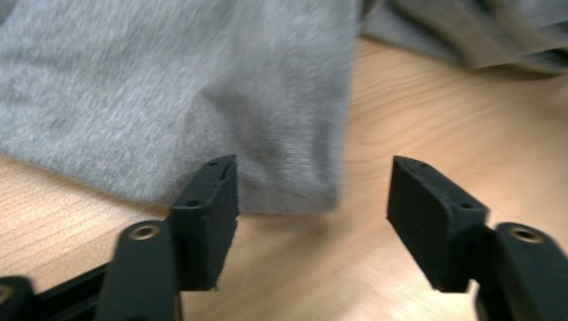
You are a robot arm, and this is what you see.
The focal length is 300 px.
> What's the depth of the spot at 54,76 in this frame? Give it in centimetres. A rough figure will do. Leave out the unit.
13
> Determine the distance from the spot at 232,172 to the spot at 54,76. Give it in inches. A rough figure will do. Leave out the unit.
4
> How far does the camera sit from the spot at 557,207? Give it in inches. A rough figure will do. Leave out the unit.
6
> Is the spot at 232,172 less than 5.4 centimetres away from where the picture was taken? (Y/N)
N
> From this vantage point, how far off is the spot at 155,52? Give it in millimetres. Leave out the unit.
141
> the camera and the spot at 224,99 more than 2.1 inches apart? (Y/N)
Y
